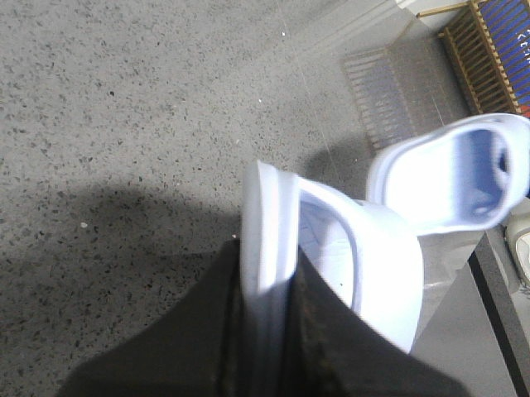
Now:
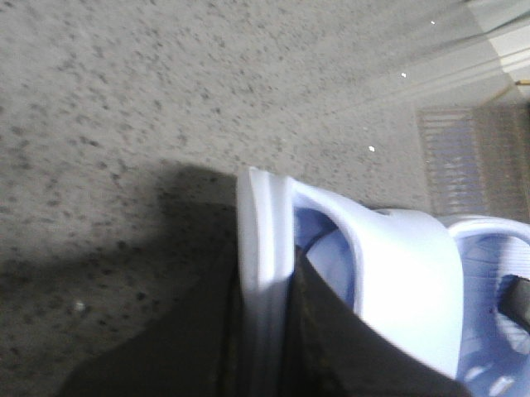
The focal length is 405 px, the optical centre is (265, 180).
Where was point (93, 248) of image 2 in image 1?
[40, 197]
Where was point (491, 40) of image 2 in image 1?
out of view
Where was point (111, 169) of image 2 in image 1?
[39, 146]
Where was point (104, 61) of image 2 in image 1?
[16, 75]
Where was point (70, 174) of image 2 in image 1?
[12, 153]
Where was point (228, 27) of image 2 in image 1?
[108, 30]
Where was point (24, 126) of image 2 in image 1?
out of view
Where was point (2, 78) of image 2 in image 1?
out of view
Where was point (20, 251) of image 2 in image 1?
out of view
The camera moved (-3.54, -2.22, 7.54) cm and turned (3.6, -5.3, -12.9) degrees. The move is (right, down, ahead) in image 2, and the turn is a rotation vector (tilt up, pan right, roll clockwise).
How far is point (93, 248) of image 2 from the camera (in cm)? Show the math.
Same point in image 1: (40, 197)
Lens distortion: small
With the camera's turn undone = (40, 197) rotated by (-3.6, 5.3, 12.9) degrees = (85, 177)
Disparity in y = 177 - 248 = -71 px
Pixels from centre = 177 - 180 = -3 px
Depth = (focal length * move down - pixels from centre * move ahead) / disparity = (405 * (-2.22) - (-3) * 7.54) / (-71) = (-899.1 - (-22.62)) / (-71) = -876.48 / (-71) = 12.3 cm
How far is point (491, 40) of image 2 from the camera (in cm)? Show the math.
Same point in image 1: out of view, so can't triangulate
Depth by eye ~ 87.2 cm
